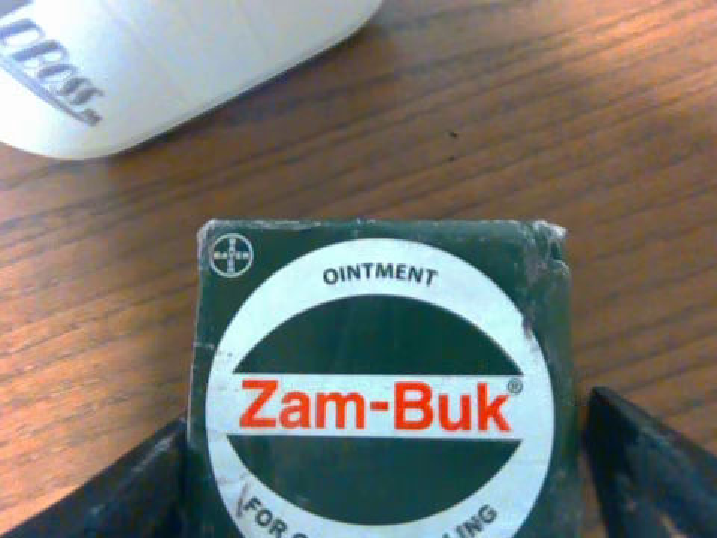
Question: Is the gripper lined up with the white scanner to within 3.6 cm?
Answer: No.

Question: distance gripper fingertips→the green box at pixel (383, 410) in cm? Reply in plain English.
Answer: From the end effector fingertips to the green box it is 2.1 cm.

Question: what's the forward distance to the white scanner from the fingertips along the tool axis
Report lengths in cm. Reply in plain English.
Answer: For the fingertips to be even with the white scanner, the arm must advance 1.8 cm.

